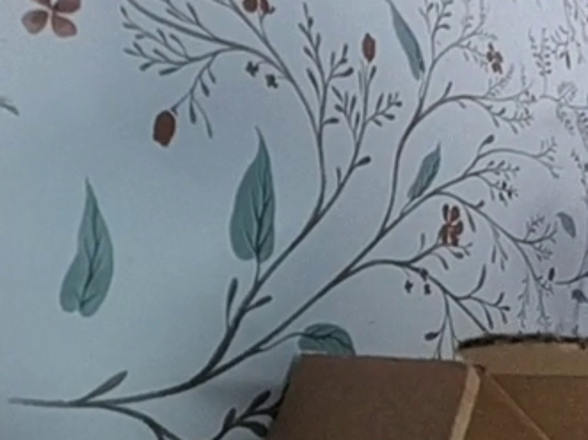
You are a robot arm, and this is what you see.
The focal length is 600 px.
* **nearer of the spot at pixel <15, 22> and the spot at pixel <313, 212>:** the spot at pixel <15, 22>
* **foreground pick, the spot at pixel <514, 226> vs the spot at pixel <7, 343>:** the spot at pixel <7, 343>
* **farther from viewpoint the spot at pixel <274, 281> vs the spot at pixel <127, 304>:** the spot at pixel <274, 281>
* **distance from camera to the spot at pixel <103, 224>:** 118 millimeters
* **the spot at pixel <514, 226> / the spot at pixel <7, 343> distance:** 204 millimeters
